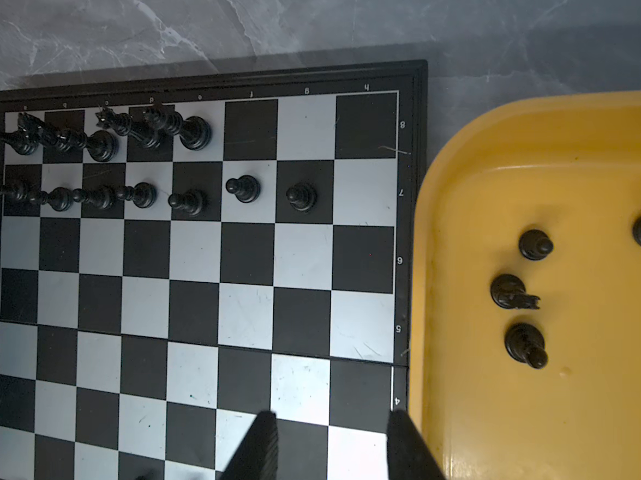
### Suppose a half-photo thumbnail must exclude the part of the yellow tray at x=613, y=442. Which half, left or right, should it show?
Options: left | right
left

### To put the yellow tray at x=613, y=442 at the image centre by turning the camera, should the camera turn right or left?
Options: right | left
right

